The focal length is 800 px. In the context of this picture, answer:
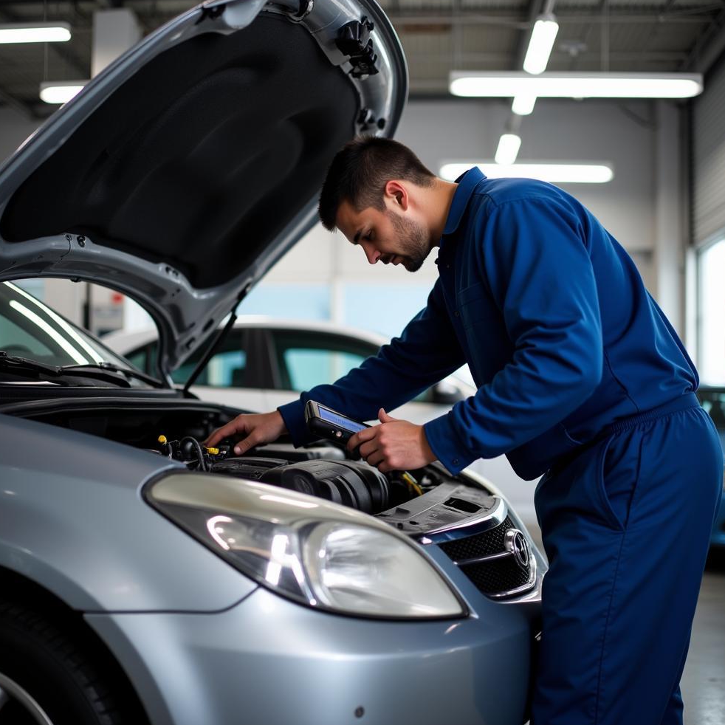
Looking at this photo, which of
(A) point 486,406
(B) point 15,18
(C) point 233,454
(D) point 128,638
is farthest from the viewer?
(B) point 15,18

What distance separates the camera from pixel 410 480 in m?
2.04

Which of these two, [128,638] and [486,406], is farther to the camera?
[486,406]

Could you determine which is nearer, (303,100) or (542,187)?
(542,187)

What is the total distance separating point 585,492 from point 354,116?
1.34m

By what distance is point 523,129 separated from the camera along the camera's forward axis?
38.2 ft

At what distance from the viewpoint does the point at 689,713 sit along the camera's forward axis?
8.00 feet

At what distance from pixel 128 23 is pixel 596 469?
8.68 meters

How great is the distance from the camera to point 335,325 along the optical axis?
482 cm

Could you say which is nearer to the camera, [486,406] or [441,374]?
[486,406]

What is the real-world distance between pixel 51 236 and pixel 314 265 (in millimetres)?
9821

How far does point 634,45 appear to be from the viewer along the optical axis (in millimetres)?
10117

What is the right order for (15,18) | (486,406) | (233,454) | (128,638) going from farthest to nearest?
1. (15,18)
2. (233,454)
3. (486,406)
4. (128,638)

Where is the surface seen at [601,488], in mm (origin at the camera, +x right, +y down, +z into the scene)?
(427, 225, 1439)

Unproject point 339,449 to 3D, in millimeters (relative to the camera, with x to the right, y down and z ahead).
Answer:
(-90, 336, 3113)

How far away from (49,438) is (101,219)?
3.25 feet

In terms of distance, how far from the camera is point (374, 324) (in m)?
11.9

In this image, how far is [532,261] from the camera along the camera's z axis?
1.43m

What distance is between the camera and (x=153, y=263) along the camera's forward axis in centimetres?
244

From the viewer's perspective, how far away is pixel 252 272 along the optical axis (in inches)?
108

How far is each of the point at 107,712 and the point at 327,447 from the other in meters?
1.81

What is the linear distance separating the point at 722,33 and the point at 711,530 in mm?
9563

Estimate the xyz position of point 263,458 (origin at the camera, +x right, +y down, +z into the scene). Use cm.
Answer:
(-25, 24, 203)
